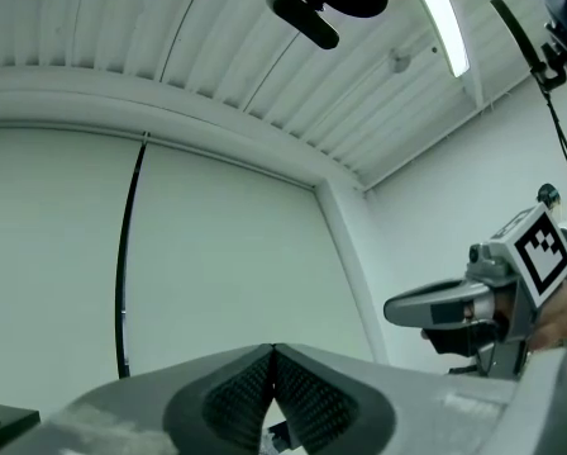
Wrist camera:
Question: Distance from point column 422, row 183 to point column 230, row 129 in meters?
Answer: 2.42m

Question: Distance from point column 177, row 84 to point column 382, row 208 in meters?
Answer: 2.75m

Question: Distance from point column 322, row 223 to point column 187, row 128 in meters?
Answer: 1.48m

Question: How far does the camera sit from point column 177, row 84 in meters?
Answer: 1.20m

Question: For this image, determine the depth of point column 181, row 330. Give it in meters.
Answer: 0.79m

